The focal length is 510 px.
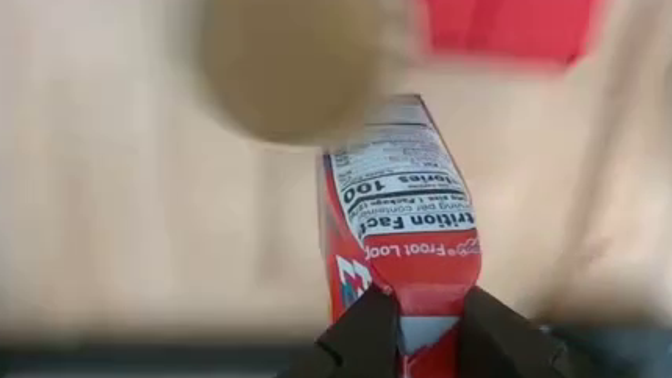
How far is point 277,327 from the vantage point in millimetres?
296

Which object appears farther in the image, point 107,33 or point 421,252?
point 107,33

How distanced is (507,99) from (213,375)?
0.720 ft

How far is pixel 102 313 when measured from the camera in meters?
0.284

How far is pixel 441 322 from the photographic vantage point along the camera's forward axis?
9.0 centimetres

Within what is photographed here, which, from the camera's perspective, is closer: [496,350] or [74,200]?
[496,350]

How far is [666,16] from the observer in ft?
0.786

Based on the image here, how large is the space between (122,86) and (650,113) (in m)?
0.265

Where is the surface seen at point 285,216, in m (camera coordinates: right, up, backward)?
(-0.026, -0.015, -0.268)

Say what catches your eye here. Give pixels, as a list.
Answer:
- tan can (299, 36)

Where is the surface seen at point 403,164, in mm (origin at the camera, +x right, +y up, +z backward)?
(16, 6, -117)

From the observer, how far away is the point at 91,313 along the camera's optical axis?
0.930 ft

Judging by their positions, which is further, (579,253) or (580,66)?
(579,253)

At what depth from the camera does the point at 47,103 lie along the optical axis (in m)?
0.238

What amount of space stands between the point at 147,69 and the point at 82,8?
3.3 cm

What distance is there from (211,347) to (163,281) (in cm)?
5.0

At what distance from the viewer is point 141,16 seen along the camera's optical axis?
0.741 ft

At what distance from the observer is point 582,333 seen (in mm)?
304
